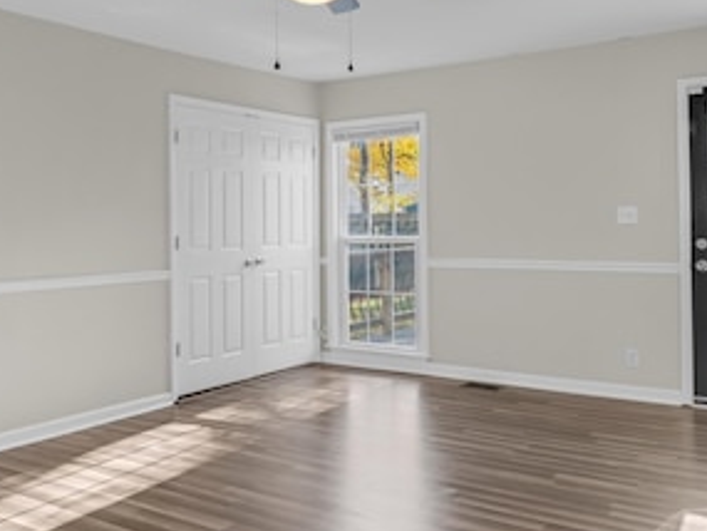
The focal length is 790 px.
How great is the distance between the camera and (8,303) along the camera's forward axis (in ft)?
14.6

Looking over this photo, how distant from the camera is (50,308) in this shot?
4706 millimetres

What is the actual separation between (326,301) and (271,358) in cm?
80

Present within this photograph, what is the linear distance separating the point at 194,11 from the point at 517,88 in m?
2.55

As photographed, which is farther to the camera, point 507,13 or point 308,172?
point 308,172

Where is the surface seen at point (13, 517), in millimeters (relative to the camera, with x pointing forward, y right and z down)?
(3368, -1457, 1071)

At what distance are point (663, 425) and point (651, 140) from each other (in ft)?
6.16

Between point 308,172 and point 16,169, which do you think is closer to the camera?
point 16,169

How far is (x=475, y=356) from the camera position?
20.3 ft

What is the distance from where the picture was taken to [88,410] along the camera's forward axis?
4924mm

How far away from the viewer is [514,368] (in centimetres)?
601

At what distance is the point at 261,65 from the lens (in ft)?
19.9

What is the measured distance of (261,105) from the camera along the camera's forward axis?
626cm

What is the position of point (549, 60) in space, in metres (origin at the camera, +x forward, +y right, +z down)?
(5.71, 1.41, -1.49)

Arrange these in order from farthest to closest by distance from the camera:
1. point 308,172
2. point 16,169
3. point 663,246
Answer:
point 308,172
point 663,246
point 16,169

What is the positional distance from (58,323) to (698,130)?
4272mm

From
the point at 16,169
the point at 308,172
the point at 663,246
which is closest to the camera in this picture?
the point at 16,169

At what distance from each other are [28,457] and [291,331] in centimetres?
275

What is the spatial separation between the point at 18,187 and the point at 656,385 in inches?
168

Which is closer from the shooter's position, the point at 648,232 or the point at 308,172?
the point at 648,232

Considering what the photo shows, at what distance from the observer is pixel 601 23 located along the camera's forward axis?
4.99 meters

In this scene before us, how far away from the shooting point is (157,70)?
5.34m

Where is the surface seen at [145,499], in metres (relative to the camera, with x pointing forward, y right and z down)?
(3.57, -0.94, 1.05)
